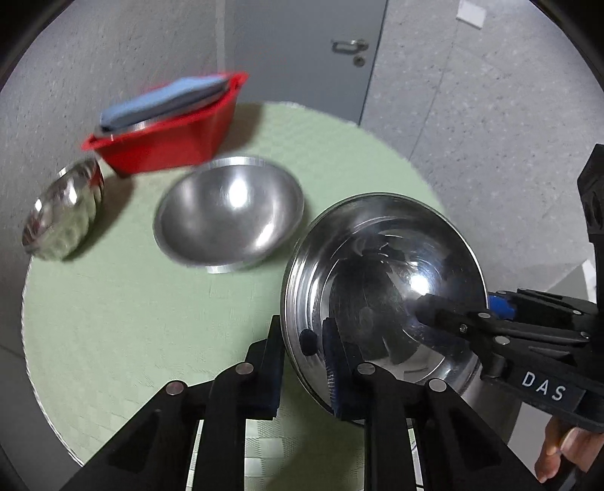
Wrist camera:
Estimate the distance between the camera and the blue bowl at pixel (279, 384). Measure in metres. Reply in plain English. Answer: This photo doesn't show any blue bowl.
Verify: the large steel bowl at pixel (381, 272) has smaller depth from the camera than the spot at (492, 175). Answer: Yes
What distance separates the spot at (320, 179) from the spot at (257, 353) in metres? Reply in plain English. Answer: 0.263 meters
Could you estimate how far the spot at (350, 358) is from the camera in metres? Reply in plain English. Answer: Close to 0.085 meters.
